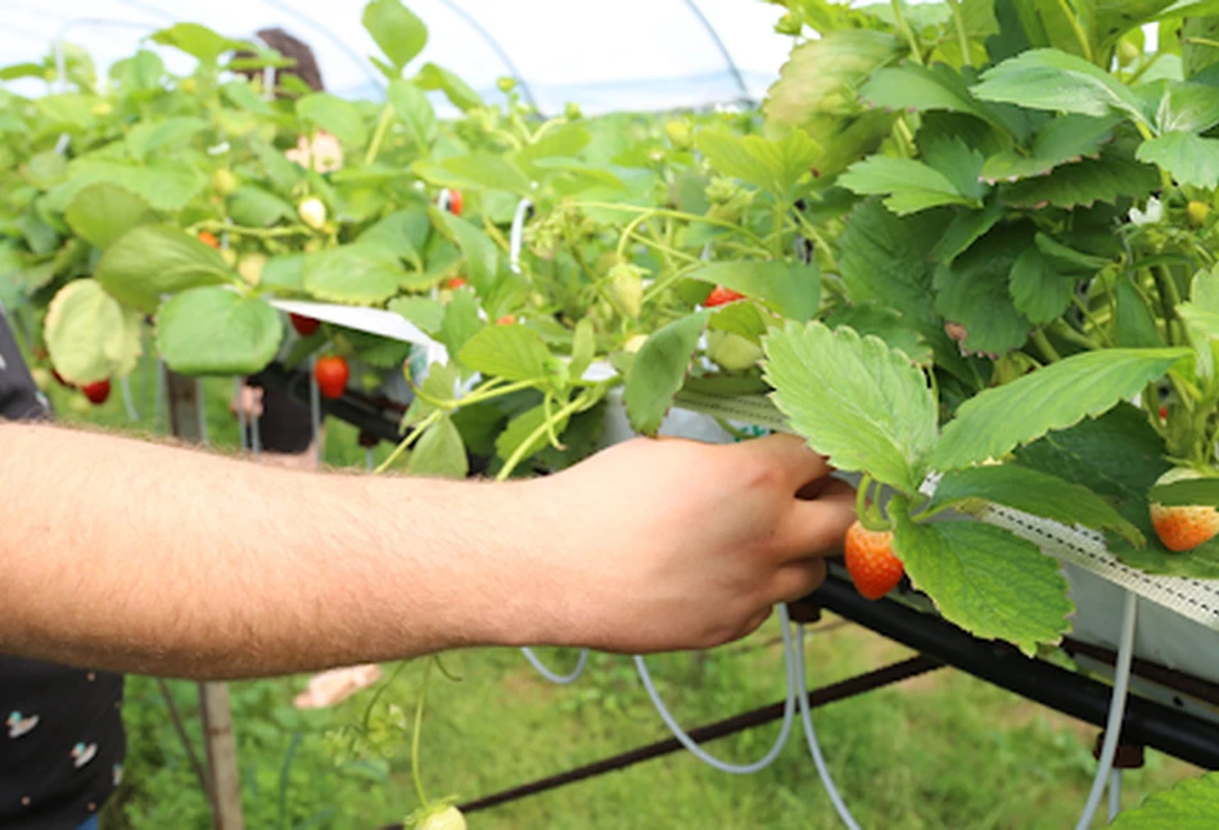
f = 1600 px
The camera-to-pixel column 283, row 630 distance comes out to 73.2 cm.
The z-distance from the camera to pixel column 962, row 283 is 70.3 cm.
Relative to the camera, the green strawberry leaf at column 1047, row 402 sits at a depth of 57.8 cm.
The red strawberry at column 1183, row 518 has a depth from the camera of 63.1 cm.
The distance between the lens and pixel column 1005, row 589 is 61.1 cm.
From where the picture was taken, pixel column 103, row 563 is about 72.6 cm away.
